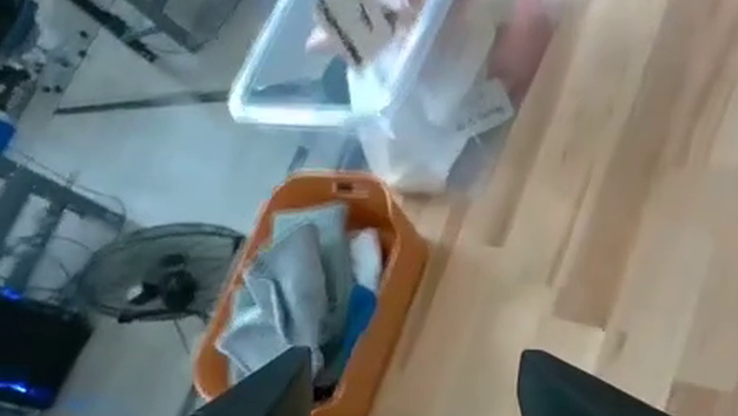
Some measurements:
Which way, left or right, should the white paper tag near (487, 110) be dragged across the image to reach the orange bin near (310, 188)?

Left.

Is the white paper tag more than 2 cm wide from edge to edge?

Yes.

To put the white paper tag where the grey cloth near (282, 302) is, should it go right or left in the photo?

Left.

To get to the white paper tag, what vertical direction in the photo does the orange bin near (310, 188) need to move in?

Up.

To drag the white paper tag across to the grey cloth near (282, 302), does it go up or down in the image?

Down.

